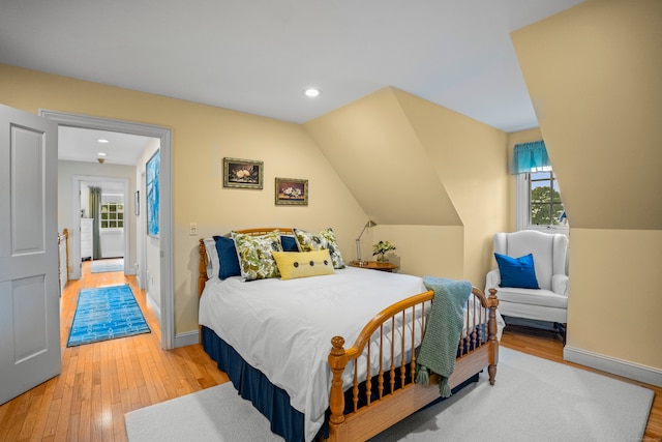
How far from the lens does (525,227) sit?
4.45 metres

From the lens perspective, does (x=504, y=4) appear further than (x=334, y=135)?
No

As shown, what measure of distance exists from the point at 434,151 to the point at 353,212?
5.14 ft

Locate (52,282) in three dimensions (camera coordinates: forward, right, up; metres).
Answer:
(2.60, -2.20, -0.48)

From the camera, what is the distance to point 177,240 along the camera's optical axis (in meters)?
3.21

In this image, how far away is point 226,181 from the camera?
350 centimetres

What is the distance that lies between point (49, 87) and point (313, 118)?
2401 millimetres

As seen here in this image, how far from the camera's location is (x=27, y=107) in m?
2.58

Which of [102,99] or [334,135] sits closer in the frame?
[102,99]

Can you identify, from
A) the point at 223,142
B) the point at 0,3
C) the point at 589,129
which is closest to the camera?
the point at 0,3

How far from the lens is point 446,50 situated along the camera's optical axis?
90.5 inches

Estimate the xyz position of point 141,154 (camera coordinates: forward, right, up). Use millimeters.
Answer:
(5590, -3230, 1126)

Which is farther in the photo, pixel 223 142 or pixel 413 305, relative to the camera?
pixel 223 142

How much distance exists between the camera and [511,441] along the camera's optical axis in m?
1.89

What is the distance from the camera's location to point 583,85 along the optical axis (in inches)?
85.4

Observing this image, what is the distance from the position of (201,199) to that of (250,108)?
1095mm

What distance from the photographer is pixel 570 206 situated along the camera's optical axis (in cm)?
292

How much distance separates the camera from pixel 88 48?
2.27 metres

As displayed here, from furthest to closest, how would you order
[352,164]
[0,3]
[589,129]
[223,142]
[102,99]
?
[352,164], [223,142], [102,99], [589,129], [0,3]

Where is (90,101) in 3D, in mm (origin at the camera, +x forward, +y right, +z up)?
(2805, -2053, 1016)

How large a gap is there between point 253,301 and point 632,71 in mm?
2798

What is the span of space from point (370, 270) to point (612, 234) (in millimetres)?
2144

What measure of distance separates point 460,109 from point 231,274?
9.53ft
